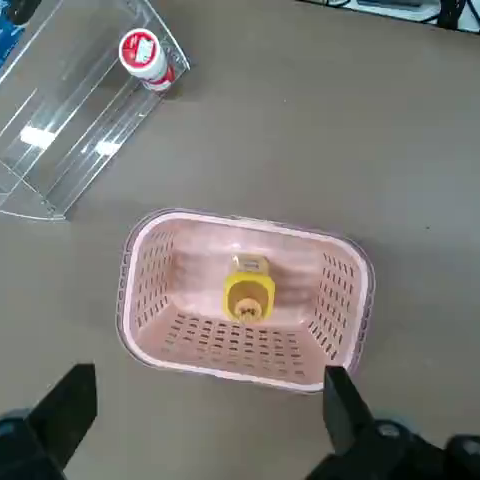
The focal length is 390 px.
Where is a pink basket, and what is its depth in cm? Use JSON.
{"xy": [174, 327], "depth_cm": 57.6}
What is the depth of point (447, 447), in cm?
9.5
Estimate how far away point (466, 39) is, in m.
0.580
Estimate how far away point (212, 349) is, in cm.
53.7
